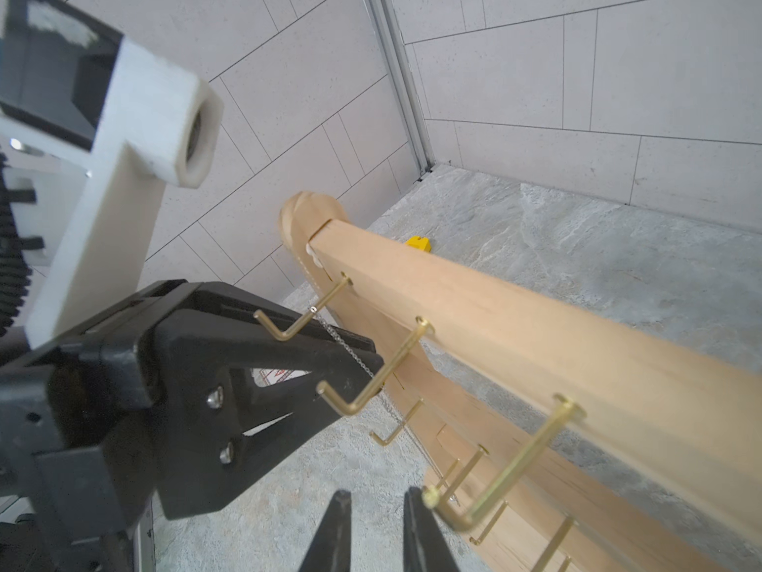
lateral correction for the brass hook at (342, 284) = left
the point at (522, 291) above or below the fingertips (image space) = above
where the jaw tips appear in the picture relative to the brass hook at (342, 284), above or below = below
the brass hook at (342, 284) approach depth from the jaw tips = 2.0 inches
